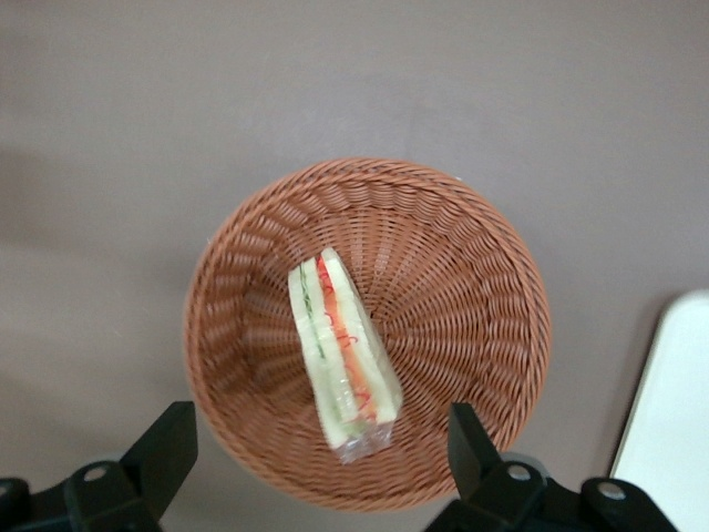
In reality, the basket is 28.7 cm wide.
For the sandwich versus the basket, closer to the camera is the sandwich.
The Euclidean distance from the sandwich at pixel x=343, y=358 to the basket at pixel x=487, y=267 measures 14.7 cm.
